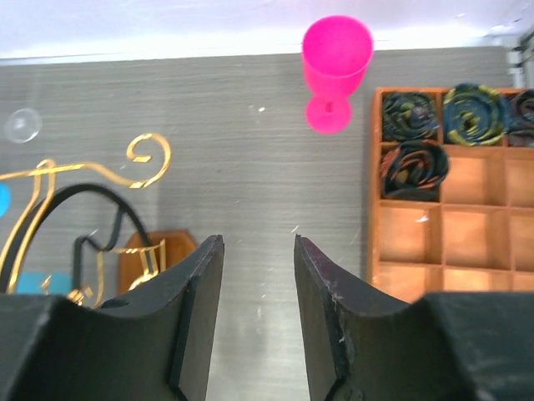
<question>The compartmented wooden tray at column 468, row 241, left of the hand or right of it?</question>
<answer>Right</answer>
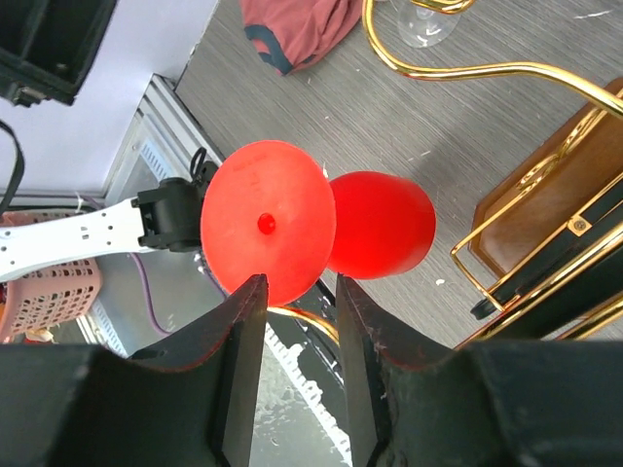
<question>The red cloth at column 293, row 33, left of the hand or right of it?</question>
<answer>Left</answer>
